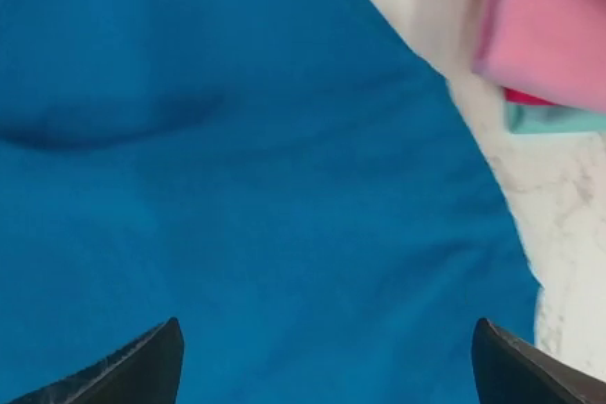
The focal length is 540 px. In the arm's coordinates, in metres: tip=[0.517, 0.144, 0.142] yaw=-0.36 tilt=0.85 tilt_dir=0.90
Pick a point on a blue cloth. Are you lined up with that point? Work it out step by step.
Blue cloth: at (238, 246)
Going straight down, the gripper lands at: (250, 292)
Gap right in the picture ≈ -0.005 m
Gap up in the picture ≈ 0.021 m
Picture right, in the arm's axes = (cos(yaw), sin(yaw)) = (cos(-0.36), sin(-0.36)) = (0.936, -0.352)
Picture up, in the arm's axes = (-sin(yaw), cos(yaw)) = (0.352, 0.936)
Move = gap right × picture right + gap up × picture up = -0.005 × (0.936, -0.352) + 0.021 × (0.352, 0.936) = (0.003, 0.021) m
Target = tip + move = (0.517, 0.144) + (0.003, 0.021) = (0.520, 0.165) m
Length of the move = √(0.003² + 0.021²) = 0.021 m
Lined up (within 0.02 m)? 0.021 ≥ 0.02, so no
